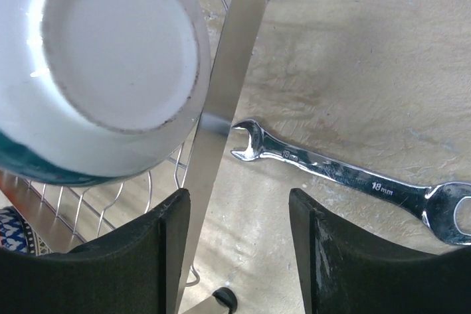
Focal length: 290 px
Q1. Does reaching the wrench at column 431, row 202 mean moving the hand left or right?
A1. It's right for the wrench at column 431, row 202.

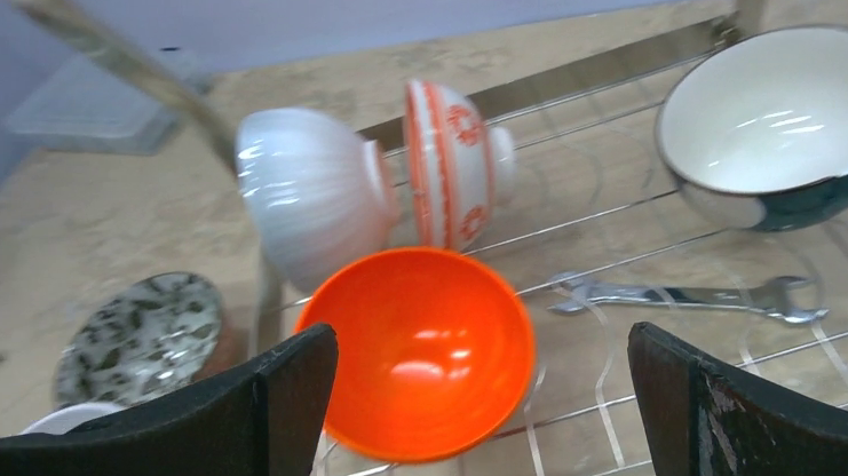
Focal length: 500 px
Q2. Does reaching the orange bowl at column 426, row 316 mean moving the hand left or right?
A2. It's left for the orange bowl at column 426, row 316.

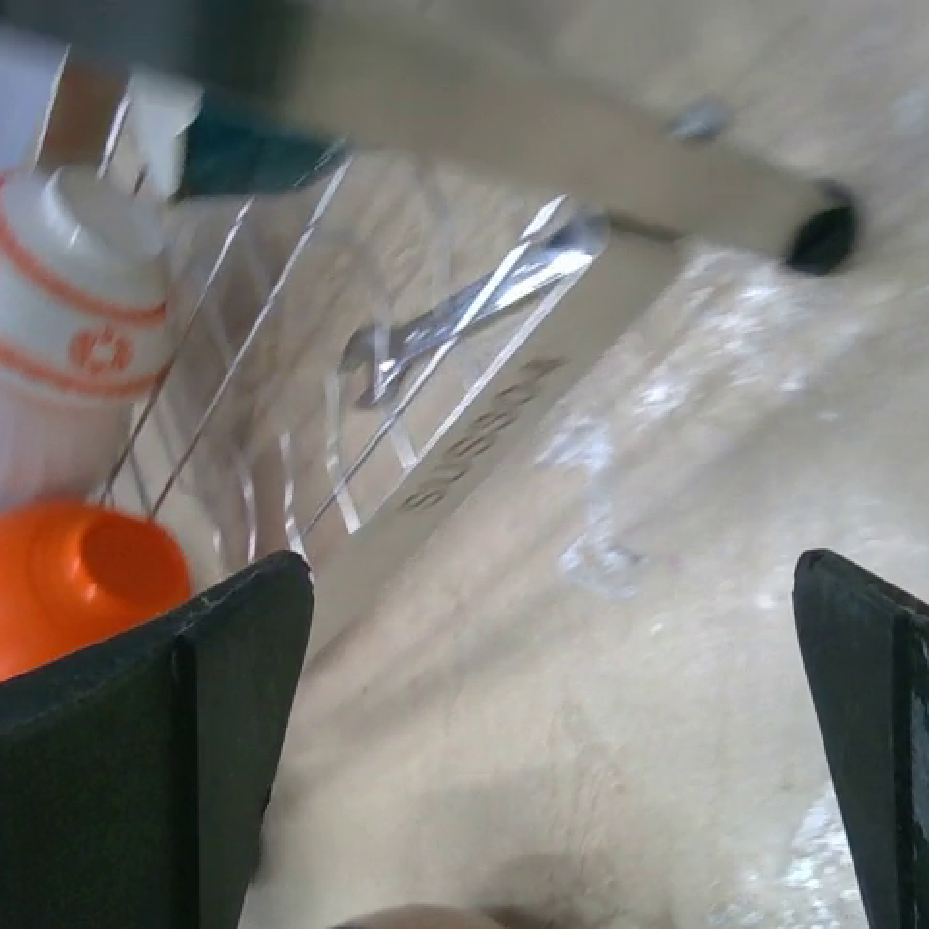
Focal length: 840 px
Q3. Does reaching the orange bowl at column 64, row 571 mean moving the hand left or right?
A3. It's left for the orange bowl at column 64, row 571.

